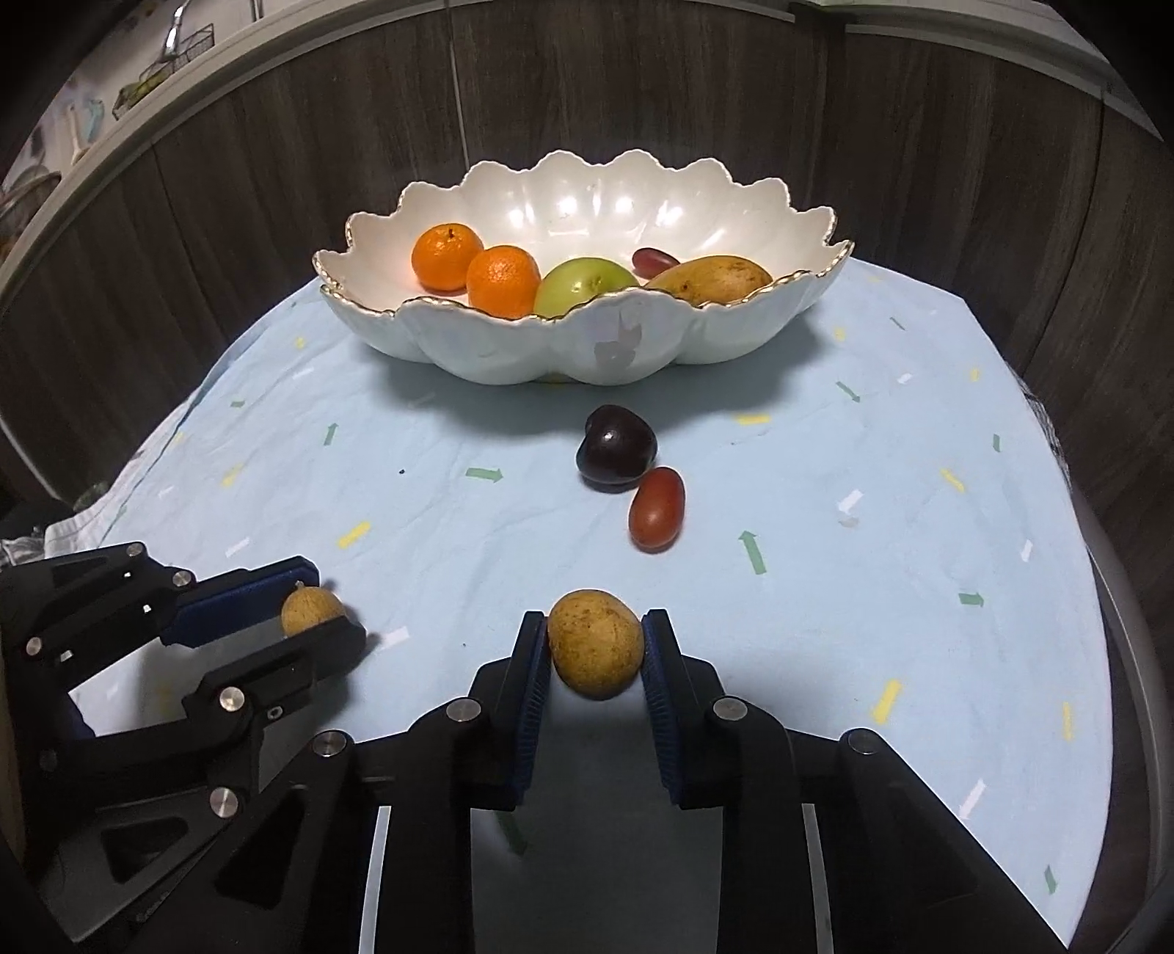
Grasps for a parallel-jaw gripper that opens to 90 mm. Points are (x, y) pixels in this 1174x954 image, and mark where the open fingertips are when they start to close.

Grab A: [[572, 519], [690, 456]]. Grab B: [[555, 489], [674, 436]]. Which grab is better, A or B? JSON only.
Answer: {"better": "B", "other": "slips"}

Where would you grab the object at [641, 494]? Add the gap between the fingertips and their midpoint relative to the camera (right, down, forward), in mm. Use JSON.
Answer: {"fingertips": [[558, 473], [702, 485]], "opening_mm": 50, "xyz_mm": [12, -9, 154]}

